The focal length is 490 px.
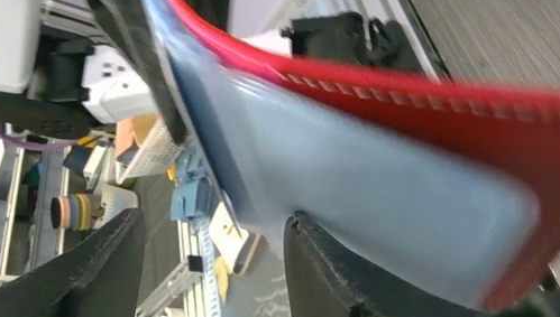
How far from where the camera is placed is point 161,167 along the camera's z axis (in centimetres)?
100.5

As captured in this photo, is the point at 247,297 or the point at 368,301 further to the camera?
the point at 247,297

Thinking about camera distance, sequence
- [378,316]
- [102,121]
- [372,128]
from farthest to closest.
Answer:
[102,121]
[372,128]
[378,316]

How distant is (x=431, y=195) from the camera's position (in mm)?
100

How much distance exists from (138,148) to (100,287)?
93.0cm

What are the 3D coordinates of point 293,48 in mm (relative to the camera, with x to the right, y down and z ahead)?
(11, -98, 437)

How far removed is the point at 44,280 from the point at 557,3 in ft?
1.449

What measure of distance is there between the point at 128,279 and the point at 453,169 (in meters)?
0.077

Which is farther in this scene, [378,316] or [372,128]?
[372,128]

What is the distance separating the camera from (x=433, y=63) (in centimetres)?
50.5

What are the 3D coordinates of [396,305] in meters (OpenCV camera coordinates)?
(0.018, 0.023, 0.077)

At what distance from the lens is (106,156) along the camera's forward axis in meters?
3.726

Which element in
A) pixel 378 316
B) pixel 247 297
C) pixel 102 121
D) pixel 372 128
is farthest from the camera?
pixel 247 297

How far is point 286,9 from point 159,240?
2616 millimetres

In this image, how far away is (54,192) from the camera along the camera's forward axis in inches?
145.50

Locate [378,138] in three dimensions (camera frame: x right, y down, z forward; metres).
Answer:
(0.018, -0.004, 0.093)

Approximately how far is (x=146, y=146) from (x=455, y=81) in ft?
1.930

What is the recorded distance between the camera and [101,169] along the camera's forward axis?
12.115 feet

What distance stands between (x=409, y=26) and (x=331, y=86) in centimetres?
47.8

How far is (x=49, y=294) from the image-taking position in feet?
0.251

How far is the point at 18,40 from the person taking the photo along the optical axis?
0.342 metres

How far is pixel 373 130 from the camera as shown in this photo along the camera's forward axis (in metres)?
0.093
